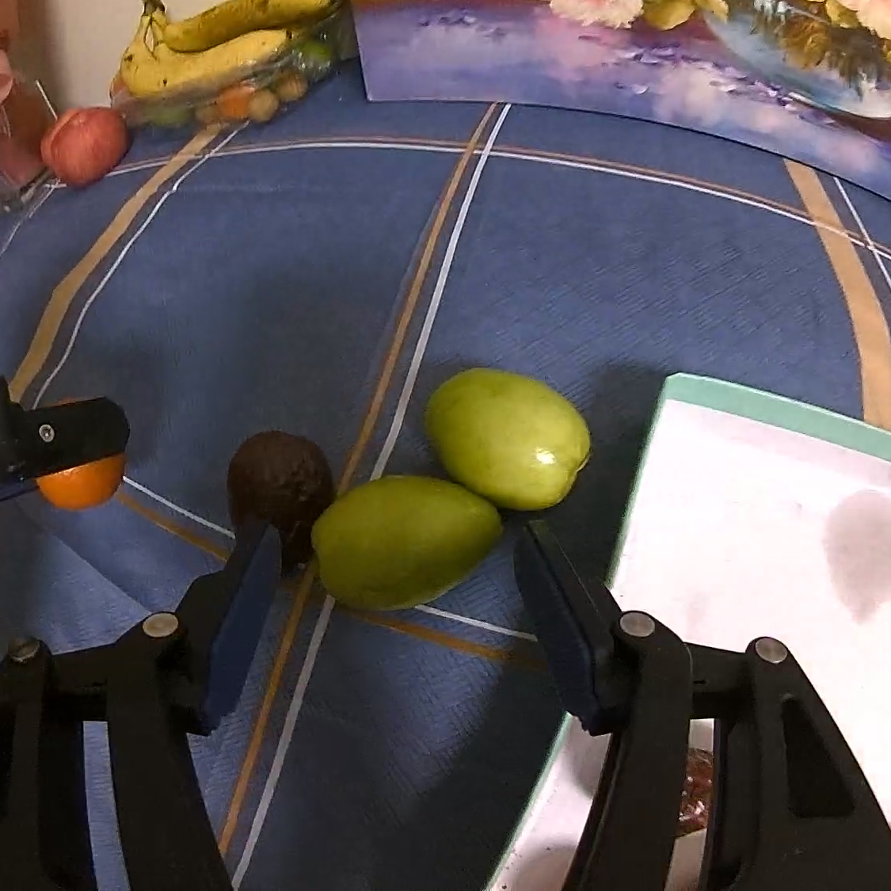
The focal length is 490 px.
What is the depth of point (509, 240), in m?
0.198
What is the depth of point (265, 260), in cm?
22.4
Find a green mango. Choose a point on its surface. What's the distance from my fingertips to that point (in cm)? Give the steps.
Where the fingertips would meet: pixel (396, 539), depth: about 12.9 cm
Green mango: pixel (397, 542), depth: about 12.1 cm
Ahead = object depth - fingertip depth = 12.1 - 12.9 = -0.8 cm
Right of the fingertips: about 0.0 cm
Down from the fingertips: about -0.1 cm
Total distance = sqrt(ahead^2 + right^2 + down^2) = sqrt((-0.8)^2 + 0.0^2 + (-0.1)^2) = 0.8 cm
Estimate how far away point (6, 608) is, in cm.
16.2
